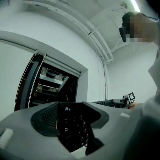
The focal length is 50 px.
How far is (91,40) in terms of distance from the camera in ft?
4.33

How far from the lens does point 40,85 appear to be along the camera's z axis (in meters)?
1.21

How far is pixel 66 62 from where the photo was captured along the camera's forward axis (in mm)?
709

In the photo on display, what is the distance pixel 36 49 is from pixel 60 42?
0.36 meters

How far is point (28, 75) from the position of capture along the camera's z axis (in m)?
0.37

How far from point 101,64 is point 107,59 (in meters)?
0.43

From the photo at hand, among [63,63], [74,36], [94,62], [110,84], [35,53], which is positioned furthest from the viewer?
[110,84]

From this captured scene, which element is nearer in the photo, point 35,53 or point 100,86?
point 35,53

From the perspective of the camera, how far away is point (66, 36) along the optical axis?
2.204 feet

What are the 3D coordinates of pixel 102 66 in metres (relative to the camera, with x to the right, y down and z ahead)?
(0.942, -0.538, 1.855)

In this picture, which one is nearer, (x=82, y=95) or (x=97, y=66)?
(x=82, y=95)

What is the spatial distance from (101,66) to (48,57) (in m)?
1.77

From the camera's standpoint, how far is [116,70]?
173.8 cm

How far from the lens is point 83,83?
86.7 centimetres

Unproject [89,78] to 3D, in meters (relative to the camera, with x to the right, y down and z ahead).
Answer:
(0.174, -0.025, 0.861)

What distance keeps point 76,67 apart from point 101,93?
3.102 ft

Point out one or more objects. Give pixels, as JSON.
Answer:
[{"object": "key rows", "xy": [73, 131]}]

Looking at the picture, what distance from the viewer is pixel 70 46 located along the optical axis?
0.68m
